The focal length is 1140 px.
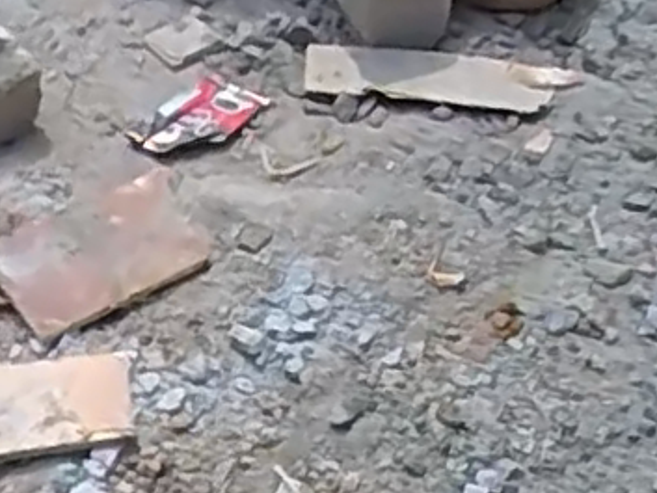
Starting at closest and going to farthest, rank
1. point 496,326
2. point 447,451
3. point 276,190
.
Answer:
point 447,451, point 496,326, point 276,190

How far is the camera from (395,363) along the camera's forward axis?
77.5cm

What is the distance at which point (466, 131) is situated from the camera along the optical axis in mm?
954

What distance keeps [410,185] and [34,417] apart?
34.7cm

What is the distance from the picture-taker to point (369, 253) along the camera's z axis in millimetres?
846

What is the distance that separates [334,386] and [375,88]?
31.5 cm

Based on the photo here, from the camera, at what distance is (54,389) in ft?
2.44

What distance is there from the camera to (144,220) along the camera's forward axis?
0.86 metres

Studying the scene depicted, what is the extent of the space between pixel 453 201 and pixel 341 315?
14.9 cm

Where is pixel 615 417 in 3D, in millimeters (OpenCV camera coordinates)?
(188, 113, 749)

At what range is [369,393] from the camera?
759 mm

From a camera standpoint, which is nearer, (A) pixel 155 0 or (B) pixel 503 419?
(B) pixel 503 419

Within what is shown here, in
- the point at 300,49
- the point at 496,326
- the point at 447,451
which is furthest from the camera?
the point at 300,49

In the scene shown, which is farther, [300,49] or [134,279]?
[300,49]

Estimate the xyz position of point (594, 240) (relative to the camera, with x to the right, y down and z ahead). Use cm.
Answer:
(20.1, -0.4, 86.2)

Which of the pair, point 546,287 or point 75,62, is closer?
point 546,287

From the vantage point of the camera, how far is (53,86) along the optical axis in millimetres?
984

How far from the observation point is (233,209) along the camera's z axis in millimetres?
877

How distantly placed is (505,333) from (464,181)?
162 mm

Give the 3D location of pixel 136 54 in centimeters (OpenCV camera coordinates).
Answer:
(-17.4, -17.4, 103.2)

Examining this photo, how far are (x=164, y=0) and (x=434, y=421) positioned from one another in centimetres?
54.5

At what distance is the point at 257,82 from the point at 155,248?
226 millimetres

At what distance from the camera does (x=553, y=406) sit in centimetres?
75.4
